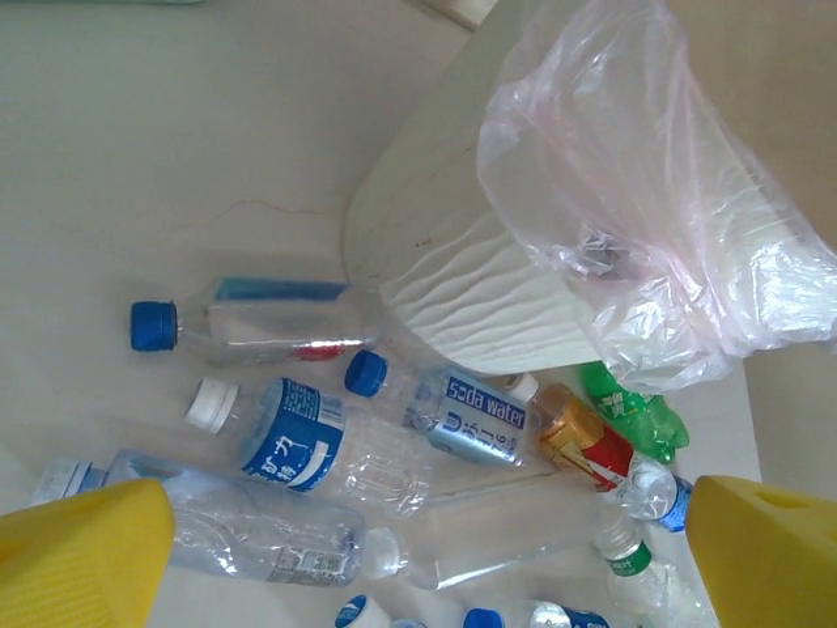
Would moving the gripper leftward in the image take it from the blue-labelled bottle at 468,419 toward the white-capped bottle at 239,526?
Yes
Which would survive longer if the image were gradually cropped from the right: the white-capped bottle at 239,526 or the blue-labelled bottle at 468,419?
The white-capped bottle
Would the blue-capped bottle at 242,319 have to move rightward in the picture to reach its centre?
Yes
